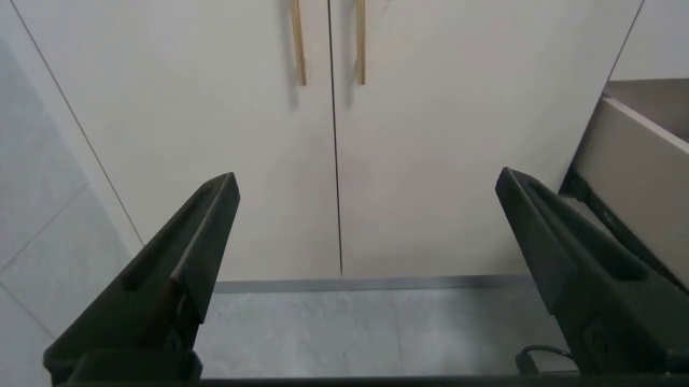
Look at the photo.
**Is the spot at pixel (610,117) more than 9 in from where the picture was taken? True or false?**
True

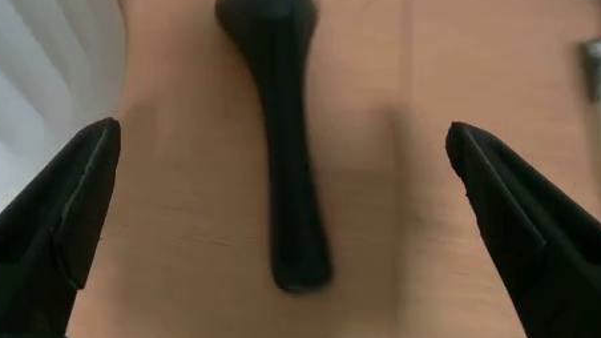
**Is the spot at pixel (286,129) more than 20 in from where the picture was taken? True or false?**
False

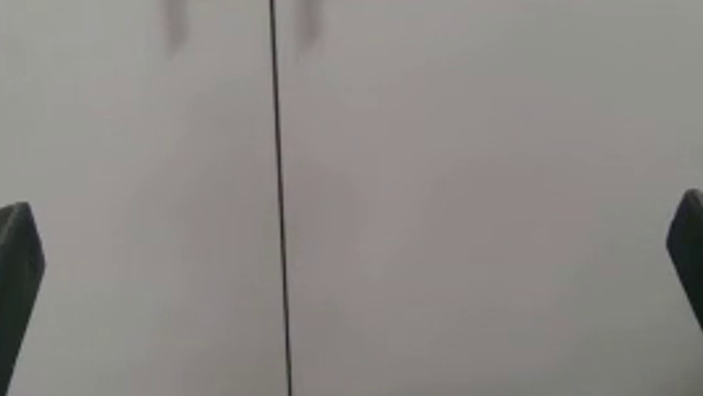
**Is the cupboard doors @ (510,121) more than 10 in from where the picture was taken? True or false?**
True

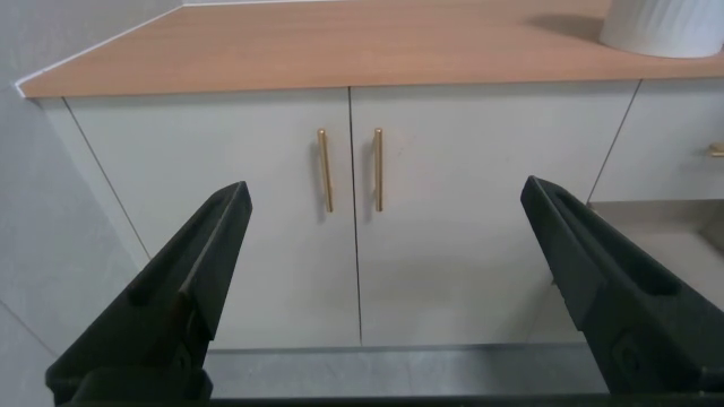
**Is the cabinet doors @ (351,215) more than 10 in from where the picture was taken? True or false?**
True

